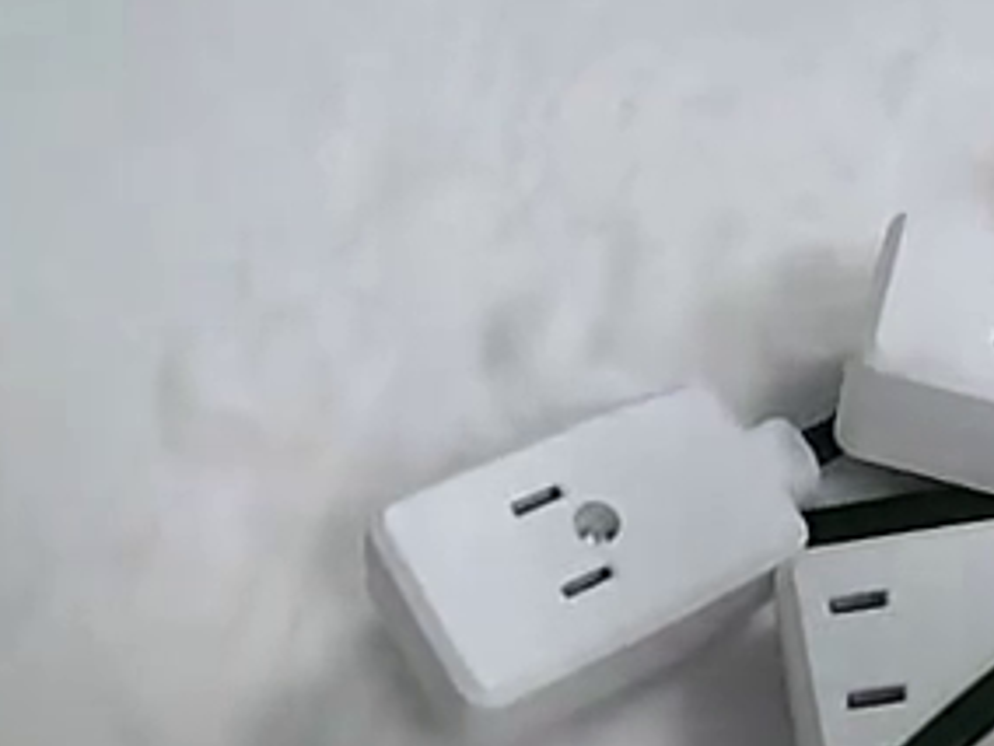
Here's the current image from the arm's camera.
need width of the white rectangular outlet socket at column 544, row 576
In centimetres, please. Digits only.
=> 2.7
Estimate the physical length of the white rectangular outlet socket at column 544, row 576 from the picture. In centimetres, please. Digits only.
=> 4.5
